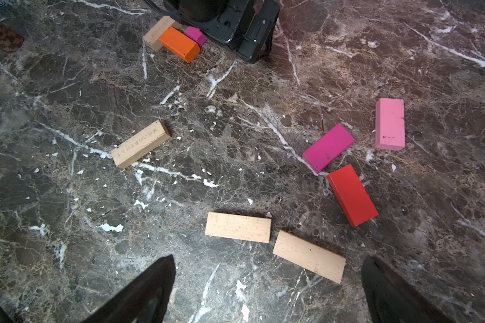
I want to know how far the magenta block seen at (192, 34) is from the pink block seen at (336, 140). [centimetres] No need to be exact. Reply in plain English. The direct distance between the magenta block seen at (192, 34) and the pink block seen at (336, 140) works out to 27 cm.
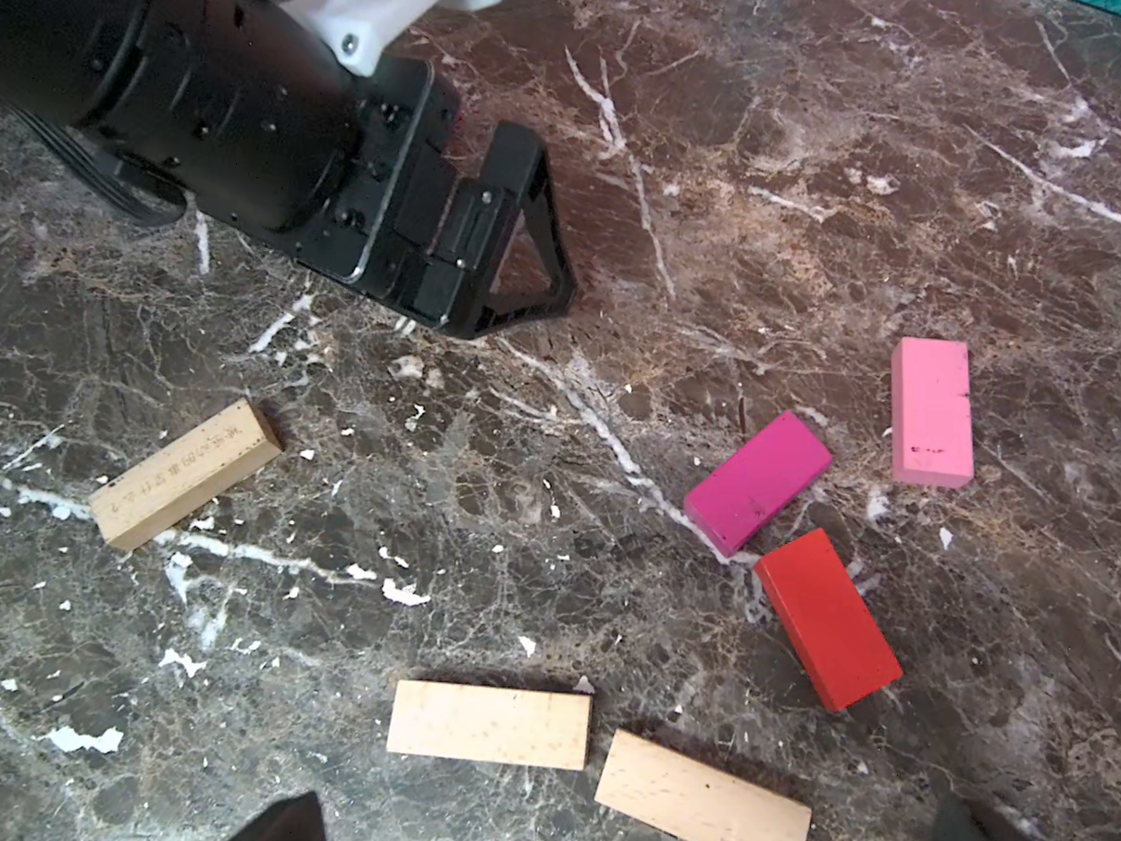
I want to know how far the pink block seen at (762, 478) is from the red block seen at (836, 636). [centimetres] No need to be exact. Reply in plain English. The direct distance between the pink block seen at (762, 478) and the red block seen at (836, 636) works out to 7 cm.
